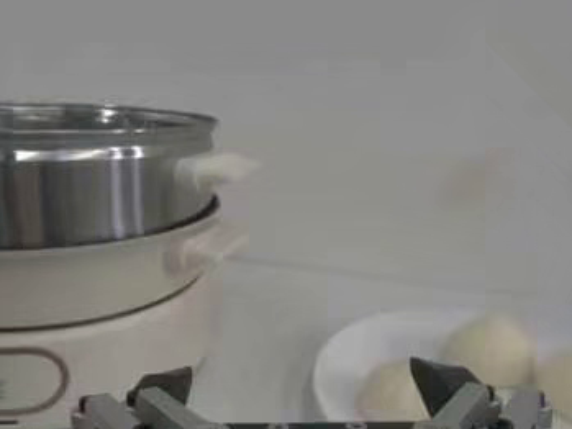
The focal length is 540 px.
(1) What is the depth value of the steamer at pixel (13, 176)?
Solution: Roughly 32.9 centimetres
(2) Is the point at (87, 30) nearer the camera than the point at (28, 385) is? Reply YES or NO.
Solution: NO
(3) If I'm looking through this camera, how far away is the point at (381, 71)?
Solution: Roughly 69.1 centimetres
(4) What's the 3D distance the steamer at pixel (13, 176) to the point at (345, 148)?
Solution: Roughly 46.4 centimetres
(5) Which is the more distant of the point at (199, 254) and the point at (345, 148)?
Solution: The point at (345, 148)
